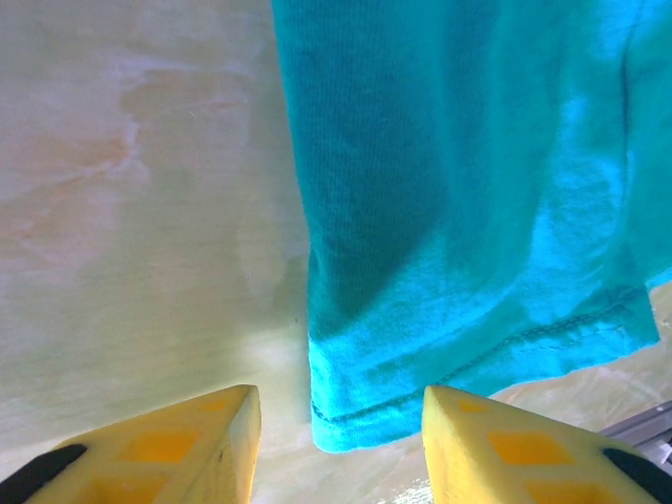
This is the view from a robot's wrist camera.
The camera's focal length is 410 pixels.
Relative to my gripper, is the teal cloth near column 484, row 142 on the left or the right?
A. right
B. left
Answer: A. right
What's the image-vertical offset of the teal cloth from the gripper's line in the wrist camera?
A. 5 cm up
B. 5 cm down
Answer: A. 5 cm up
